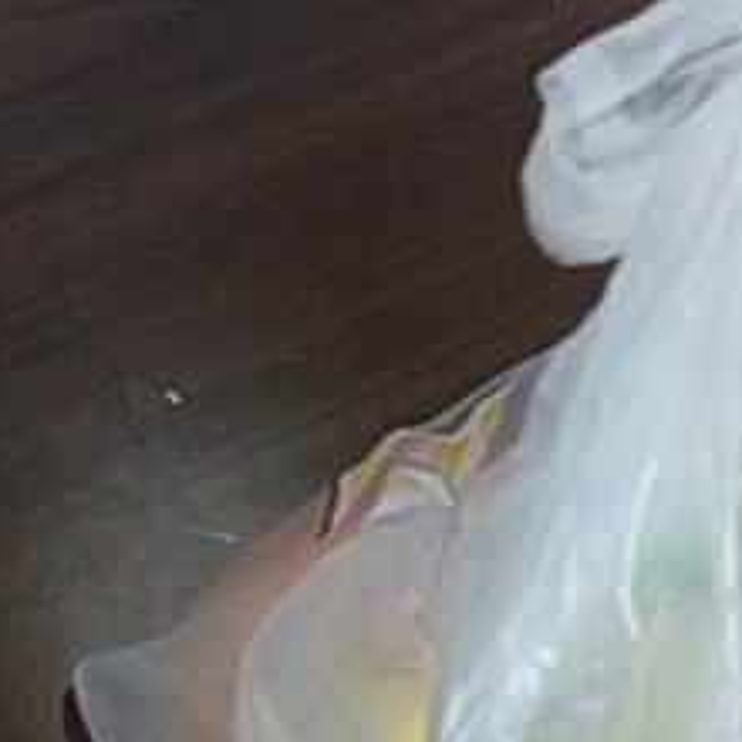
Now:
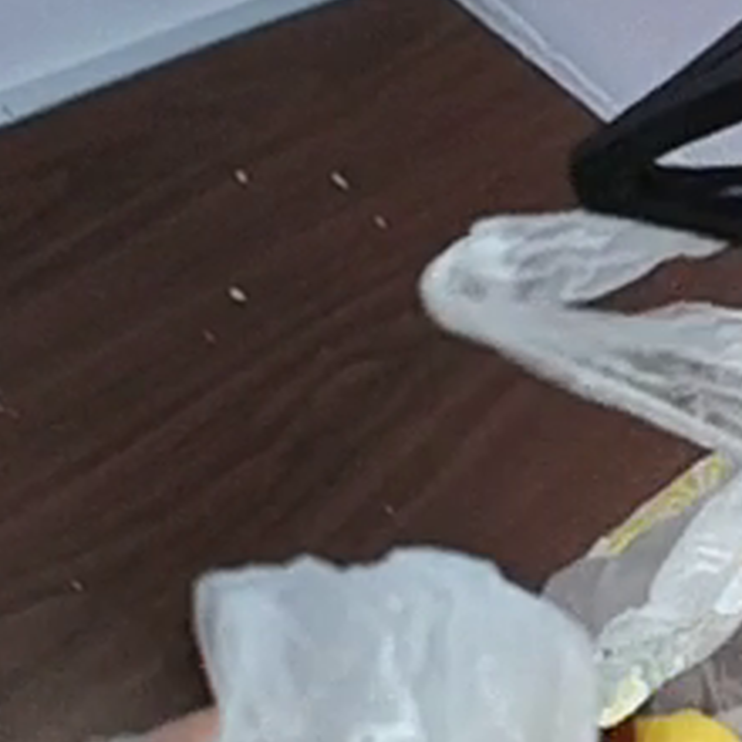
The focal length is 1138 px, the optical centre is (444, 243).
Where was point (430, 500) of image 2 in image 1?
out of view
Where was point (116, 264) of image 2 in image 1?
out of view
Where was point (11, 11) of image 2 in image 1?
out of view
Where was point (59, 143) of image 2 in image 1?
out of view
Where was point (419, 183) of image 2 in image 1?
out of view
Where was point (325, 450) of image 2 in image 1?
out of view
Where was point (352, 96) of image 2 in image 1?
out of view
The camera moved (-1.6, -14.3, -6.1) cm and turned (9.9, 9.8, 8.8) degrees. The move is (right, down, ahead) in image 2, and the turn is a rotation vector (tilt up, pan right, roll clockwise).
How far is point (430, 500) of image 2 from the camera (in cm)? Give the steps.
Match in image 1: out of view, so can't triangulate
Estimated depth ≈ 52.7 cm
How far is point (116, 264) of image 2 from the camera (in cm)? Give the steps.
Match in image 1: out of view, so can't triangulate
Estimated depth ≈ 55.6 cm
